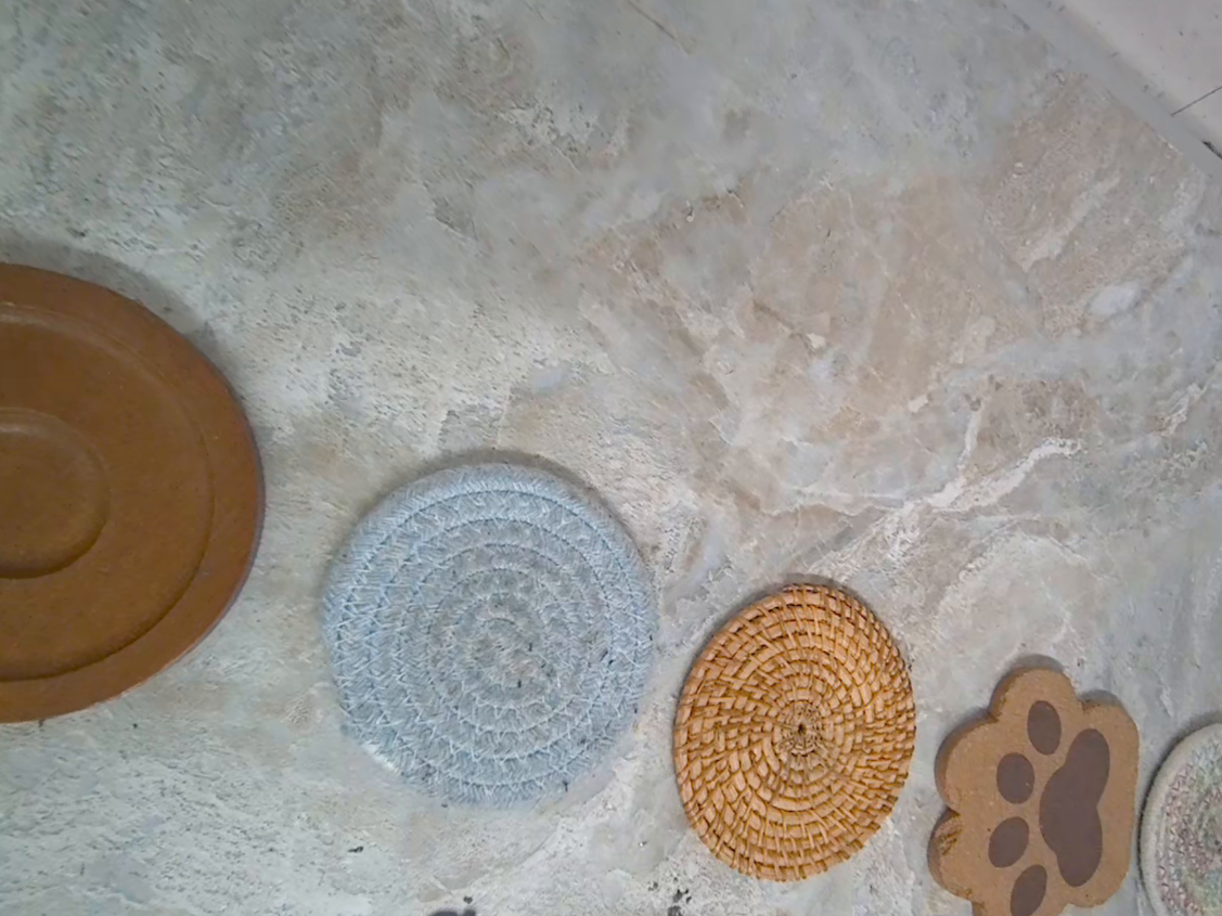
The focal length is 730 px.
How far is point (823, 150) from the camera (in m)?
0.286
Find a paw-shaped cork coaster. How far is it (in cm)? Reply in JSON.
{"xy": [1038, 771], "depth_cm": 32.5}
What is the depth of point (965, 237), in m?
0.314
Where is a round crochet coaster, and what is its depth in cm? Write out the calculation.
Location: (488, 590)
Edge pixels: (456, 468), (530, 801)
Size in pixels = sqrt((530 - 456)^2 + (801 - 468)^2) = 341 px
Real size: about 10.4 cm
Distance from the camera = focal length * real size / size in pixels = 730 * 10.4 / 341 = 22.3 cm
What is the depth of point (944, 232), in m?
0.310
